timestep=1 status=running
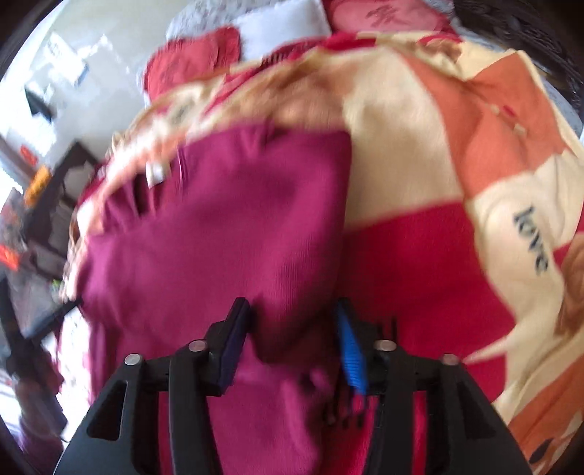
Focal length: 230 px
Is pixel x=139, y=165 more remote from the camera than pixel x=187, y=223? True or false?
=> true
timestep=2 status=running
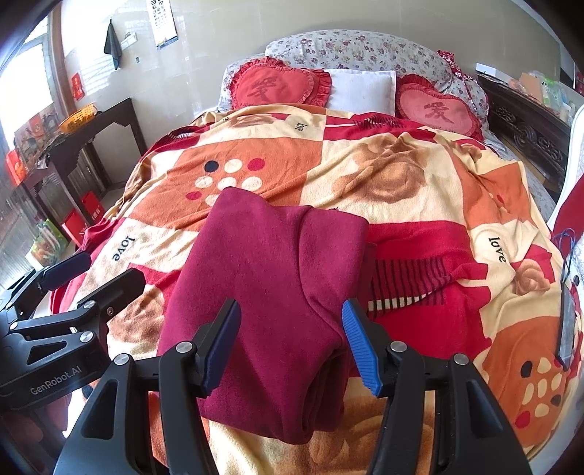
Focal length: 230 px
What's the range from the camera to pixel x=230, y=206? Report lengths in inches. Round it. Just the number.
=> 10
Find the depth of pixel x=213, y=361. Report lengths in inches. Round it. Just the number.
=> 3
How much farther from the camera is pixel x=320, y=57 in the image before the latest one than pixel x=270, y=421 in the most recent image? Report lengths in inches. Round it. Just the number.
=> 3
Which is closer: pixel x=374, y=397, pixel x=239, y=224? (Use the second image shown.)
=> pixel x=374, y=397
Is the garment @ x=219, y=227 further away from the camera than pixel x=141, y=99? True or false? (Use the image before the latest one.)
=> false
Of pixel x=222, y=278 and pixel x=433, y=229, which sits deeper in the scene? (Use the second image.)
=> pixel x=433, y=229
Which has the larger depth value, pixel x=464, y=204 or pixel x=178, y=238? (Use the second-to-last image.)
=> pixel x=178, y=238
